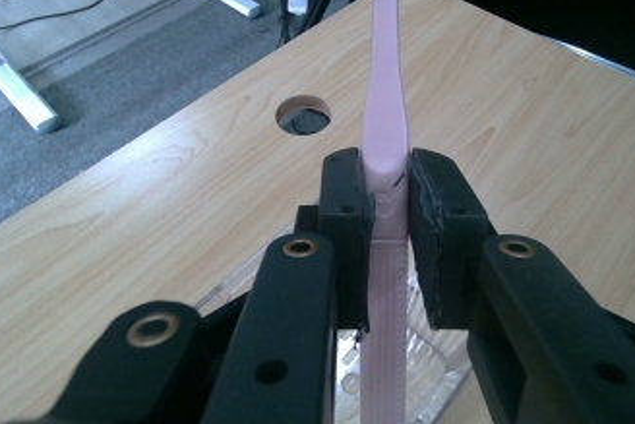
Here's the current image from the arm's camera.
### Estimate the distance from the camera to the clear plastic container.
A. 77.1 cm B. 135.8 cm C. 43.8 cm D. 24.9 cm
D.

